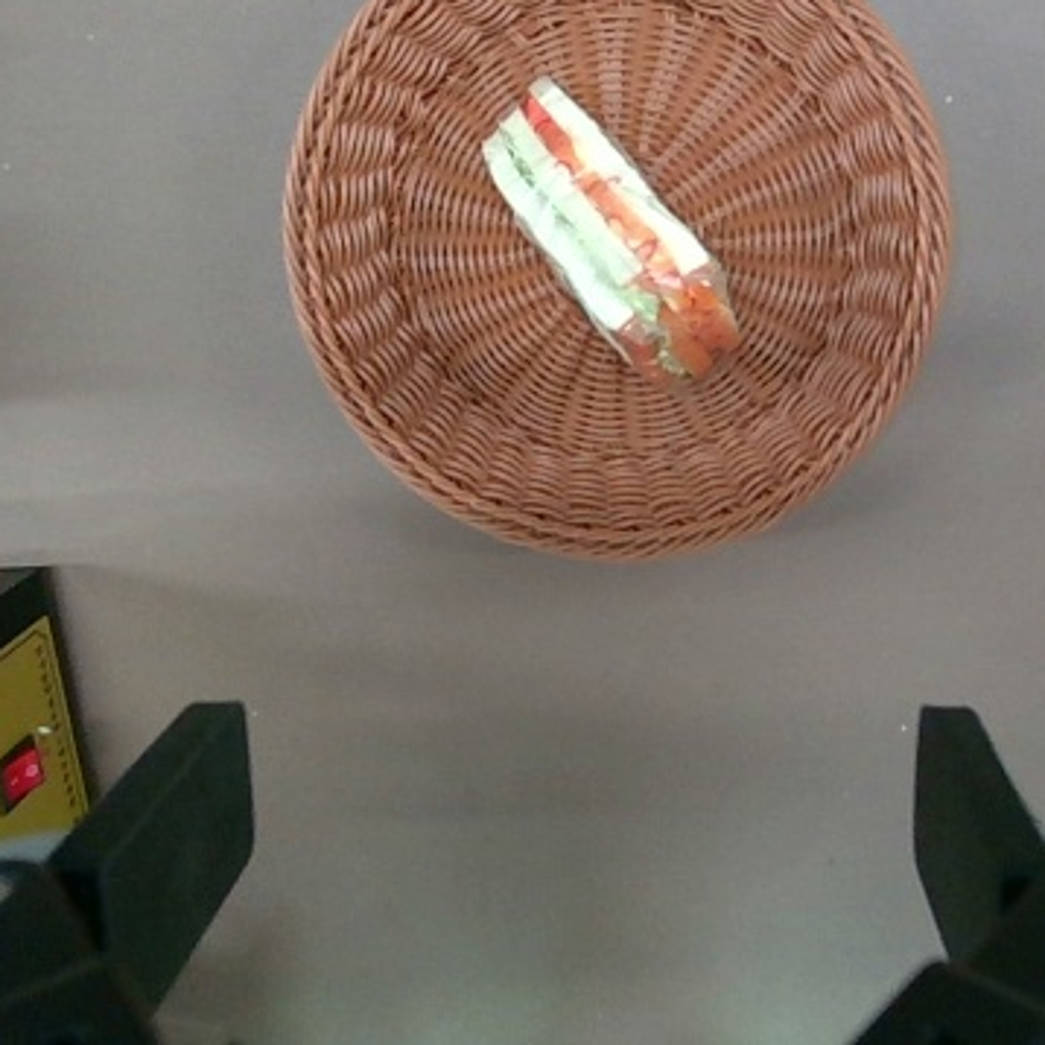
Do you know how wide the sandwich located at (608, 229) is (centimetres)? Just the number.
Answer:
4.8
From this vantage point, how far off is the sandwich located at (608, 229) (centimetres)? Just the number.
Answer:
44.5
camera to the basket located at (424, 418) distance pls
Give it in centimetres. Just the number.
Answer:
53.4
